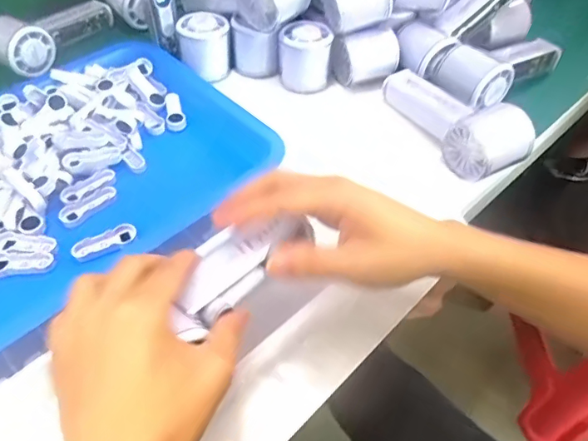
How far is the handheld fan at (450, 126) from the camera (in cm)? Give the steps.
Edges: (383, 95), (534, 144)
Actual size: about 15.2 cm
Size in pixels = sqrt((534 - 383)^2 + (144 - 95)^2) = 159 px
Focal length: about 490 px
Distance = focal length * actual size / size in pixels = 490 * 15.2 / 159 = 46.8 cm
